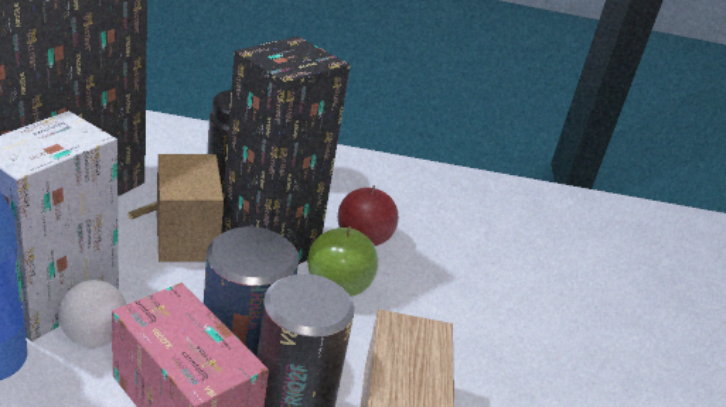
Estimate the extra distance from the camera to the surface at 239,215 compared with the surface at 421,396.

Estimated 17.7 cm.

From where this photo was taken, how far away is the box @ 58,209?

Maybe 61.2 cm.

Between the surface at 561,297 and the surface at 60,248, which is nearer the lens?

The surface at 60,248, by the look of it.

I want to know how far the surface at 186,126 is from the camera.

Its depth is about 99.8 cm.

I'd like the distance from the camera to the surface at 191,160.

79.2 cm, roughly.

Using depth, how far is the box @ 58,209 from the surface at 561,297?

It's about 49.9 cm.

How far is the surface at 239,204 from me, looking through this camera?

75.8 cm from the camera.

